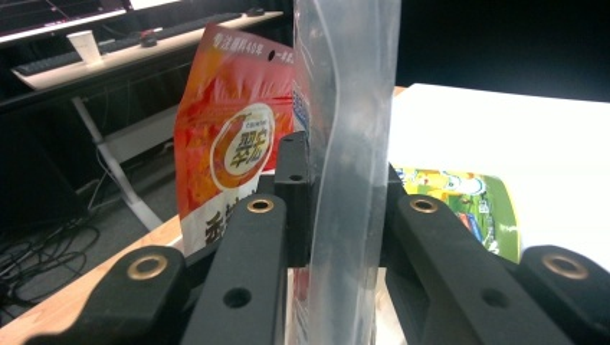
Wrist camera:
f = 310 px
Query: please estimate depth for pixel (545, 249)
A rough figure will do.
Result: Its depth is about 6 cm.
Query: Guess how far pixel (20, 26) is from the lens. A rough figure will do.
Result: About 115 cm.
Query: Which one is more distant from the lens: pixel (583, 230) or pixel (430, 104)?
Result: Pixel (430, 104).
Query: From the camera, how far is pixel (167, 19)? A rough figure will do.
Result: Close to 158 cm.
Query: What is the distance between the camera and pixel (289, 56)? A rough figure will do.
Result: The camera is 23 cm from pixel (289, 56).
Query: Pixel (240, 178) is how far from the camera? A rough figure will do.
Result: I'd say 23 cm.
